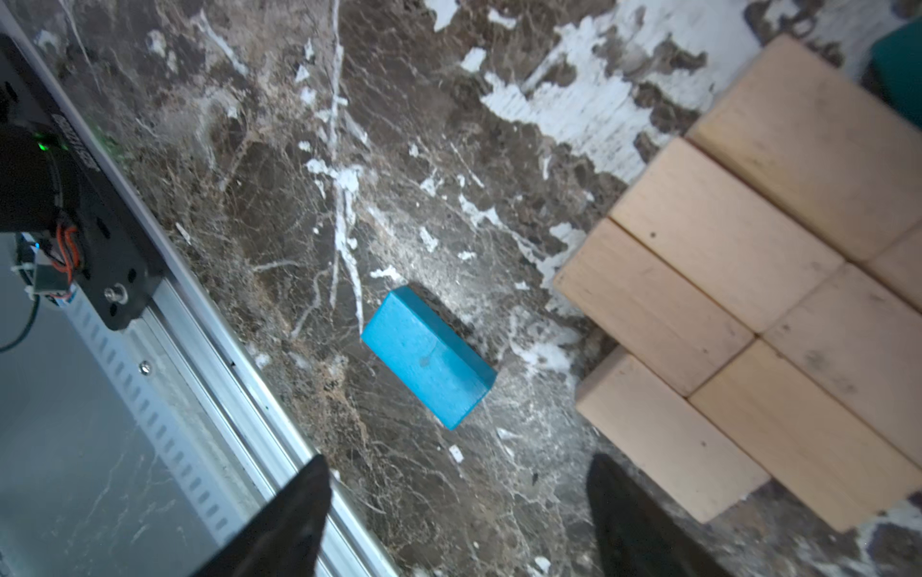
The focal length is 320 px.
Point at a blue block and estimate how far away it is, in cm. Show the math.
Position in the image: (428, 357)
Opposite edges: (378, 307), (476, 405)
Size in the image = sqrt((476 - 378)^2 + (405 - 307)^2) = 139 px
True size: about 6.0 cm
Depth = focal length * true size / size in the image = 320 * 6.0 / 139 = 13.8 cm
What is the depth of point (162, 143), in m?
0.20
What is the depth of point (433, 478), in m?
0.17
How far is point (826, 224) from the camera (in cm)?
9.5
